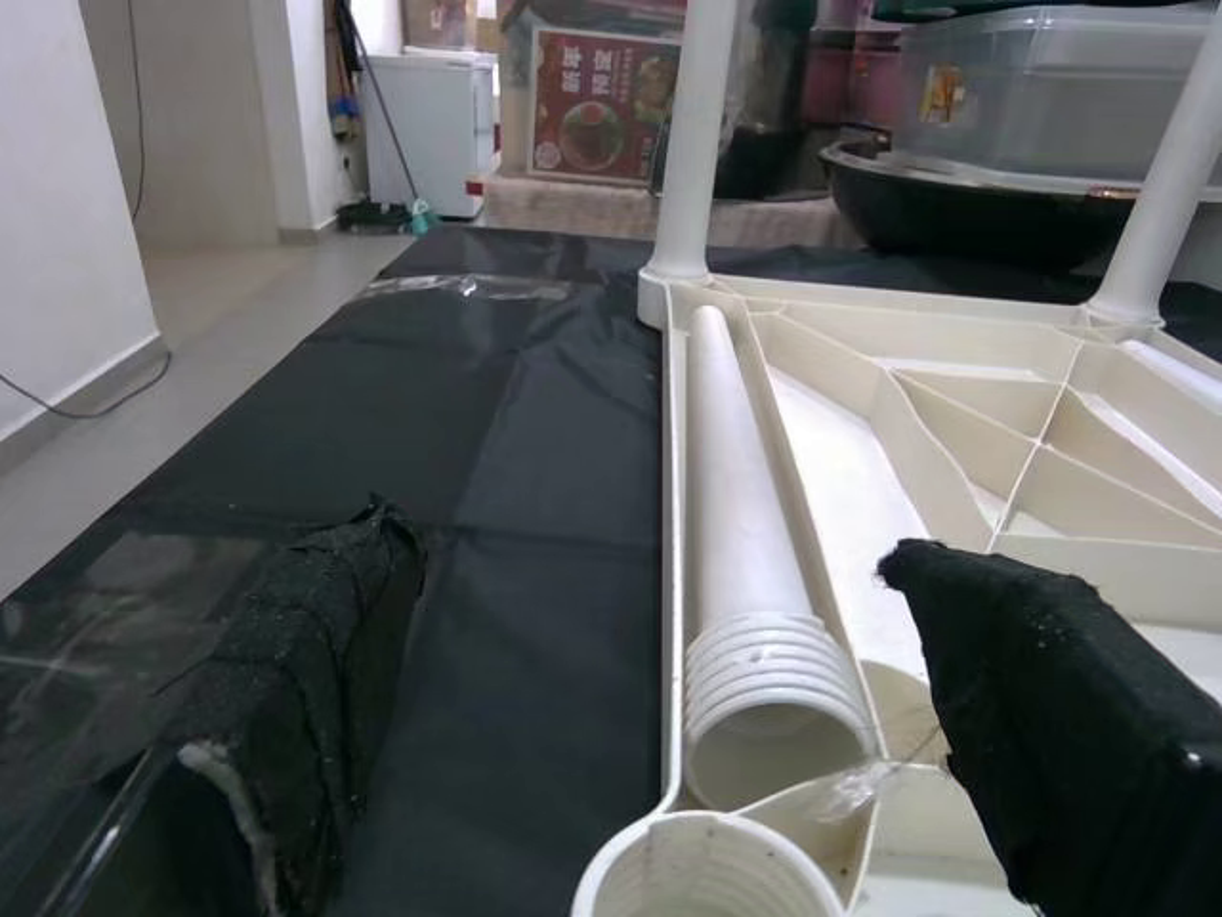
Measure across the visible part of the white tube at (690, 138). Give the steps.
Real span ≈ 3.3 cm
Opposite edges: (670, 136), (718, 141)
Span in the image = sqrt((718 - 670)^2 + (141 - 136)^2) = 48 px
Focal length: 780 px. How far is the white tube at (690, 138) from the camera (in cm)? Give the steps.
Distance = focal length * real span / span in the image = 780 * 3.3 / 48 = 53.6 cm
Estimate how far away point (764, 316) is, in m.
0.527
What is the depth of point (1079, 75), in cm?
71.5
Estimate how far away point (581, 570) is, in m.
0.315
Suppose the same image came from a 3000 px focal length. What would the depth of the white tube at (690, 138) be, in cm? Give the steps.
Distance = focal length * real span / span in the image = 3000 * 3.3 / 48 = 206.2 cm
